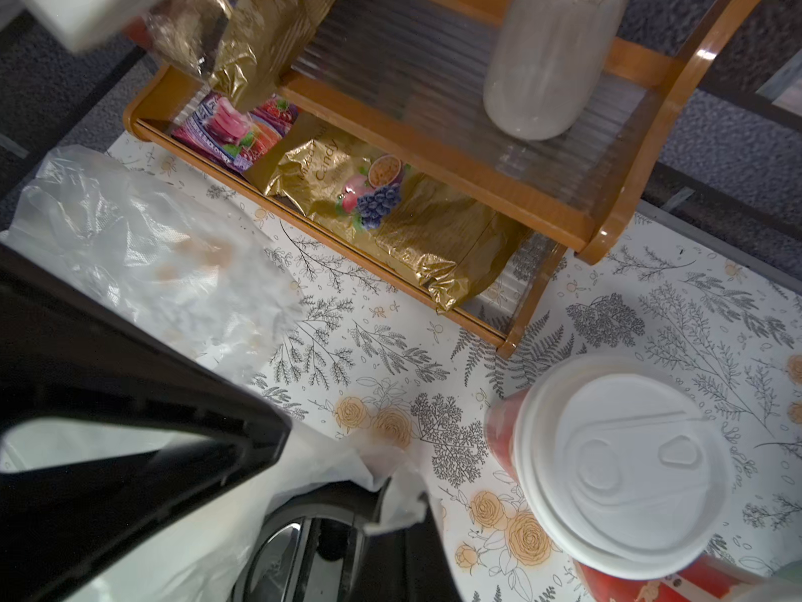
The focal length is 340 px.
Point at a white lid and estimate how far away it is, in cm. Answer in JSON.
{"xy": [622, 458], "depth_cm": 14.6}
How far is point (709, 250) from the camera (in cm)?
35.6
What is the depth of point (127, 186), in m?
0.33
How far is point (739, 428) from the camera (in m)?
0.31
